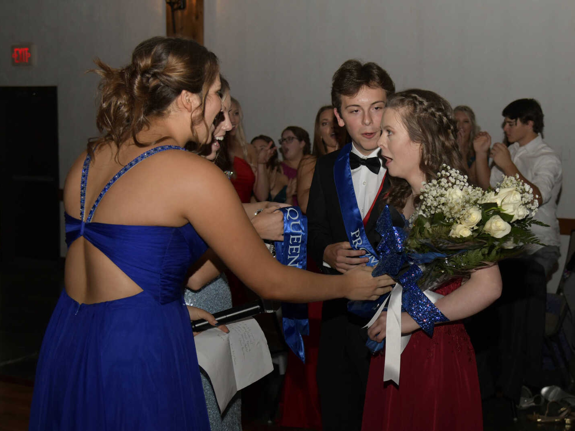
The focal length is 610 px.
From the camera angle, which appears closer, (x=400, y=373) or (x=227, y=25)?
(x=400, y=373)

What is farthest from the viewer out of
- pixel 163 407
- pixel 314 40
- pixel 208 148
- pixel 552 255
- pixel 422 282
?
pixel 314 40

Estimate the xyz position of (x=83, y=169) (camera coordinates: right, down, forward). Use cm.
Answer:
(-52, -12, 156)

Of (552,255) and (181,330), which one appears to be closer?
(181,330)

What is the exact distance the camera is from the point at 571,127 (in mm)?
5350

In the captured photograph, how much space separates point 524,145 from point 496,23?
4.36ft

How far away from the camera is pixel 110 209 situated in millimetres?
1467

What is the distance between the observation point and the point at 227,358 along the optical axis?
1878mm

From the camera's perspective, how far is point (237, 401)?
7.02 ft

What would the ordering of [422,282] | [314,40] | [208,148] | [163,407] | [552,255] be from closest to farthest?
[163,407] → [422,282] → [208,148] → [552,255] → [314,40]

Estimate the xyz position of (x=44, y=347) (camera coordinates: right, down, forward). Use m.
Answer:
(-0.64, 0.35, 1.61)

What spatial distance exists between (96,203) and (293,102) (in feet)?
17.6

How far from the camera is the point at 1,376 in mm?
4091

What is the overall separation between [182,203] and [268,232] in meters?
0.74

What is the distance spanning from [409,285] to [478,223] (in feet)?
1.09

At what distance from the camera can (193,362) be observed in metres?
1.63

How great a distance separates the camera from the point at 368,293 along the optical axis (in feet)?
6.17

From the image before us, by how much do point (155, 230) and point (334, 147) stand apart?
3055 millimetres

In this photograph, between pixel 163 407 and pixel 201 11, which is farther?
pixel 201 11

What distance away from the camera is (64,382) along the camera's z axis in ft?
5.04

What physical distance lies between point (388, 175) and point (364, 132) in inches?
8.0

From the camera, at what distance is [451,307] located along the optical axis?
69.1 inches

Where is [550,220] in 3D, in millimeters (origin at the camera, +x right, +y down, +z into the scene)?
(2066, 36, 4724)
